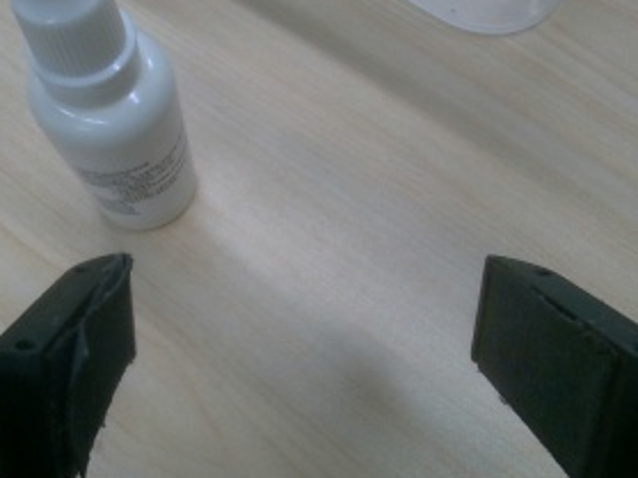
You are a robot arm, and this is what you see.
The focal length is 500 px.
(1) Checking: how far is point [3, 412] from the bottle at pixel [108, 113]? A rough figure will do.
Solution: 5 cm
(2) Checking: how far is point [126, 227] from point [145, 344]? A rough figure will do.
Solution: 3 cm
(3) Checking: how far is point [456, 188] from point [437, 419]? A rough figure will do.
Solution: 7 cm
